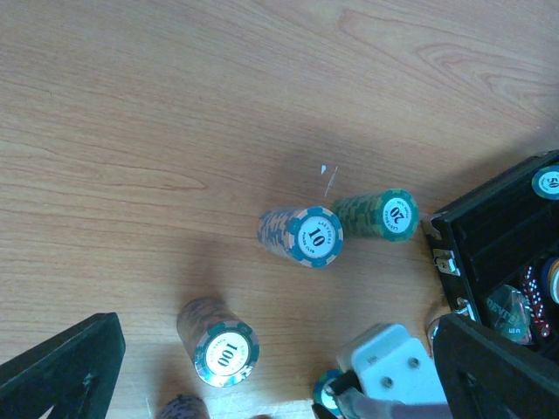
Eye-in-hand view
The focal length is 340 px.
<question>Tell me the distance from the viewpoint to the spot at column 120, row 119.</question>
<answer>The spot at column 120, row 119 sits about 242 mm away.</answer>
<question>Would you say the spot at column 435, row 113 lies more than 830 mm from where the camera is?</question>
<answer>no</answer>
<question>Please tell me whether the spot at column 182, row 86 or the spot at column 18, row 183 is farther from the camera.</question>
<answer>The spot at column 182, row 86 is deeper.</answer>
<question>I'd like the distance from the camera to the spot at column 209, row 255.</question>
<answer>Estimated at 266 mm.</answer>
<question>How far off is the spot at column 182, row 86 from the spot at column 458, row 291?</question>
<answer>Approximately 314 mm.</answer>
